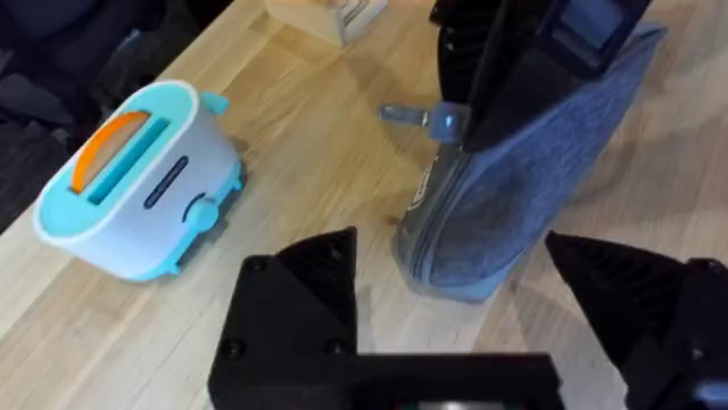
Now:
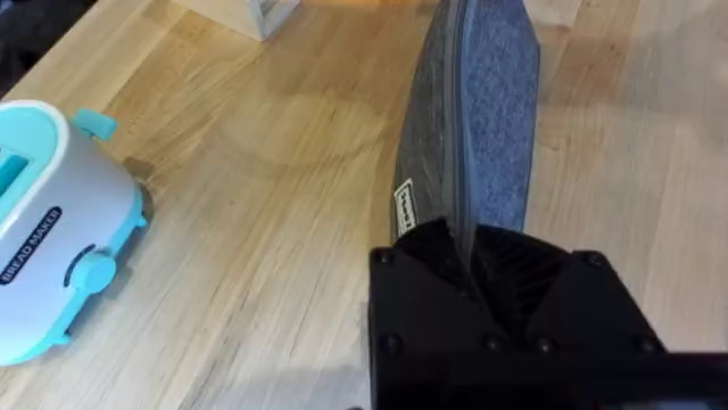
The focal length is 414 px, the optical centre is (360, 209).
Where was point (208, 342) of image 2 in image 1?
hidden
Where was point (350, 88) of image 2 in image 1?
[414, 84]
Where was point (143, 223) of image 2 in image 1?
[239, 186]
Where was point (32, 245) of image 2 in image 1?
[167, 182]
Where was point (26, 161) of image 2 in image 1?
[167, 123]
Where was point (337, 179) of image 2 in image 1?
[396, 158]
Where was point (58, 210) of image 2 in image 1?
[186, 159]
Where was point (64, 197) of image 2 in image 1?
[191, 150]
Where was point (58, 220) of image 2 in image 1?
[185, 167]
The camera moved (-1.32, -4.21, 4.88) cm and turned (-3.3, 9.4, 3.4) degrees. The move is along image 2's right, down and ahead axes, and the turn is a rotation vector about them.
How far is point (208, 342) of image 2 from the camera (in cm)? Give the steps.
Match in image 1: hidden, so can't triangulate
Depth by eye ≈ 25.9 cm
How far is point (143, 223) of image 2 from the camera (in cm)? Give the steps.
Match in image 1: (239, 186)
Lens distortion: small
Without the rotation = (239, 186) rotated by (3.3, -9.4, -3.4) degrees = (158, 169)
Disparity in y = 169 − 223 = -54 px
Pixels from centre = 169 − 209 = -40 px
Depth = (focal length × move down − pixels from centre × move ahead) ÷ disparity = (414 × (-4.21) − (-40) × 4.88) ÷ (-54) = (-1742.94 − (-195.2)) ÷ (-54) = -1547.74 ÷ (-54) = 28.7 cm
